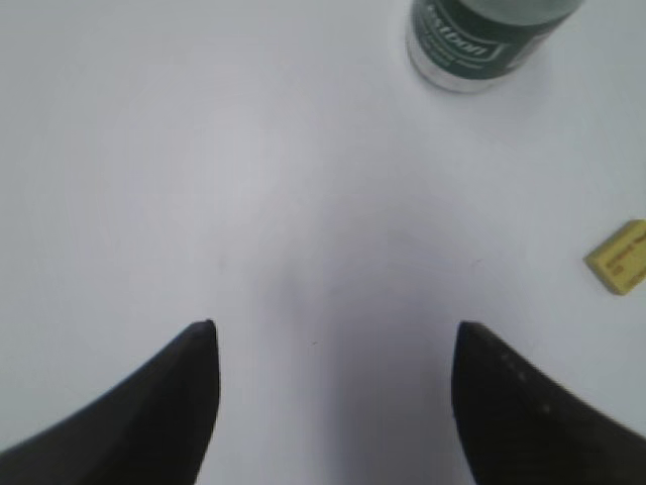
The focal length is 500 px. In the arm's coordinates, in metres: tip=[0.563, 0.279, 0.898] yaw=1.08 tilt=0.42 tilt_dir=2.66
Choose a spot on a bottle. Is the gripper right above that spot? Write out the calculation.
Bottle: at (465, 44)
Where the gripper would land: (330, 304)
Gap right in the picture ~ 0.050 m
Gap up in the picture ~ 0.102 m
Picture right, in the arm's axes = (cos(yaw), sin(yaw)) = (cos(1.08), sin(1.08)) = (0.471, 0.882)
Picture up, in the arm's axes = (-sin(yaw), cos(yaw)) = (-0.882, 0.471)
Move = gap right * picture right + gap up * picture up = 0.050 * (0.471, 0.882) + 0.102 * (-0.882, 0.471) = (-0.066, 0.092) m
Goal = tip + move = (0.563, 0.279) + (-0.066, 0.092) = (0.497, 0.371) m
Distance to move = sqrt((-0.066)**2 + 0.092**2) = 0.113 m
Lined up (within 0.02 m)? 0.113 >= 0.02, so no
